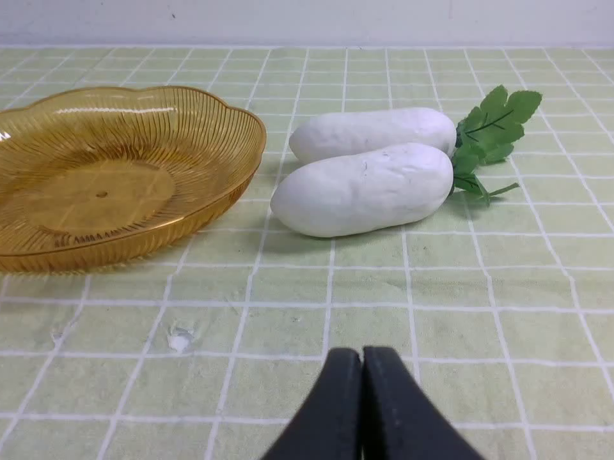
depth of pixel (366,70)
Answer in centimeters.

Approx. 66.6 centimeters.

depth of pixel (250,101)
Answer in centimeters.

Approx. 60.0 centimeters.

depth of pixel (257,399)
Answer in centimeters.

Approx. 28.4 centimeters.

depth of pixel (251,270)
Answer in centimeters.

Approx. 36.7 centimeters.

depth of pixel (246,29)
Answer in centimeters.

Approx. 75.6 centimeters.

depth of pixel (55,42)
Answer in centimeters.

Approx. 78.5 centimeters.

